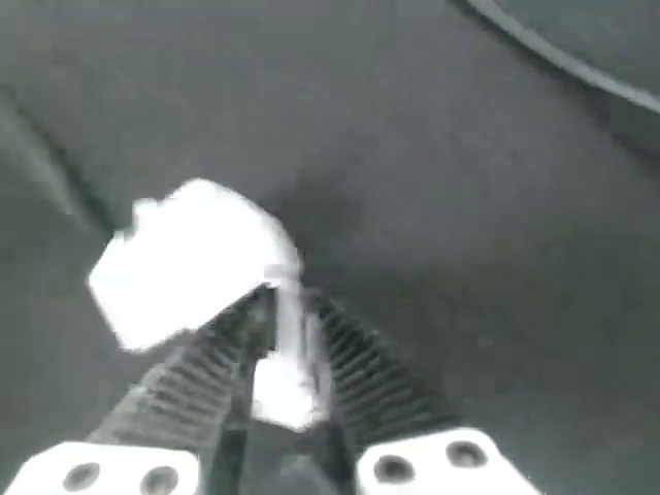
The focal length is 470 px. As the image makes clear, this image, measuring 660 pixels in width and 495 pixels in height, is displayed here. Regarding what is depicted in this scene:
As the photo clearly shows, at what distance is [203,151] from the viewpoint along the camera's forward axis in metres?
0.125

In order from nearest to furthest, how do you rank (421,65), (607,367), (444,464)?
1. (444,464)
2. (421,65)
3. (607,367)

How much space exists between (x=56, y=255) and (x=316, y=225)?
0.075 meters

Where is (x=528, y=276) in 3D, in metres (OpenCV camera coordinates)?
(0.058, 0.010, 0.133)

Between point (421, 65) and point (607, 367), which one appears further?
point (607, 367)

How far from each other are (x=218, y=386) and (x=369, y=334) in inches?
1.43

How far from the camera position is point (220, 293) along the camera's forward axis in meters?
0.128

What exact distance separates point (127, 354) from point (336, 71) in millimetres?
102

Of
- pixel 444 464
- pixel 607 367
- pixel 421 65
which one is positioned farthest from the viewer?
pixel 607 367

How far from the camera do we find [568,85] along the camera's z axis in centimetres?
11.8

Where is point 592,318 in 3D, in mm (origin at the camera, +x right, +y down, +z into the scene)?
(77, 22, 136)

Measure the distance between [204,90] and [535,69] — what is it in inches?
3.29

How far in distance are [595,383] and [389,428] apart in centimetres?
9.1

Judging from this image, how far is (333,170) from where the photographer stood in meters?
0.125

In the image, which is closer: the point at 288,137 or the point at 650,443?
the point at 288,137

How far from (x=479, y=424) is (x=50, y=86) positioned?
0.511 ft

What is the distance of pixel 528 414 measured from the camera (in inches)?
5.72

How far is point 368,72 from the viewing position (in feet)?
0.388

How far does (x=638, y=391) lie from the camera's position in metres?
0.142

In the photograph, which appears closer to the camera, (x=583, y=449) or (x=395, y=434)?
(x=395, y=434)

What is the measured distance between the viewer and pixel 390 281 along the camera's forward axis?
0.134 metres

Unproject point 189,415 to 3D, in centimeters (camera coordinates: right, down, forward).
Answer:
(-2.4, 3.2, 8.5)

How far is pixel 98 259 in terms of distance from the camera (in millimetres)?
134
